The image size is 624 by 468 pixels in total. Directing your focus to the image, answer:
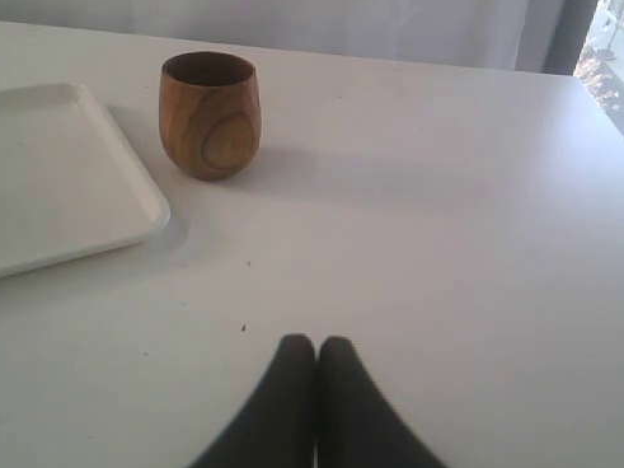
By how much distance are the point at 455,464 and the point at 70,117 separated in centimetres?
44.0

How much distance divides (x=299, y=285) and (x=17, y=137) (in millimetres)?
290

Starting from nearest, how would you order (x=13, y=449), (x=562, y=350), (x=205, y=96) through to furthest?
(x=13, y=449) → (x=562, y=350) → (x=205, y=96)

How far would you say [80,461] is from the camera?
0.934 ft

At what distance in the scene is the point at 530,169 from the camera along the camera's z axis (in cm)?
54.9

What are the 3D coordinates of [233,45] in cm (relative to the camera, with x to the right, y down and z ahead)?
(-10.1, -24.3, 80.7)

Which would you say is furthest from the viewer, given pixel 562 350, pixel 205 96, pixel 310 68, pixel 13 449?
pixel 310 68

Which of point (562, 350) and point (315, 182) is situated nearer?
point (562, 350)

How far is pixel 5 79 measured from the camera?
2.035 feet

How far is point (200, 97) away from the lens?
456 mm

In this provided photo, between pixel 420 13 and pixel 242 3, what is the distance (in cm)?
22.3

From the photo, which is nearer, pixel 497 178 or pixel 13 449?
pixel 13 449

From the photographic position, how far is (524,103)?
673mm

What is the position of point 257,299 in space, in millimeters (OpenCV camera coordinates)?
(-33, 40, 382)

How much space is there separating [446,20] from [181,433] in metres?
0.659

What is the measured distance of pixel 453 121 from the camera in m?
0.622

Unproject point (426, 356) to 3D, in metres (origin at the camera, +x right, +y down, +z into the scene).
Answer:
(0.064, 0.069, 0.354)

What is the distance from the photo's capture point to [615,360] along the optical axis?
1.193 feet

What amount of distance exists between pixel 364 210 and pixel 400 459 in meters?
0.401

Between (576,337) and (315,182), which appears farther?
(315,182)

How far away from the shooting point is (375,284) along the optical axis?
0.403 meters

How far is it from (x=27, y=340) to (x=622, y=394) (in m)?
0.323

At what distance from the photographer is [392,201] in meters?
0.489
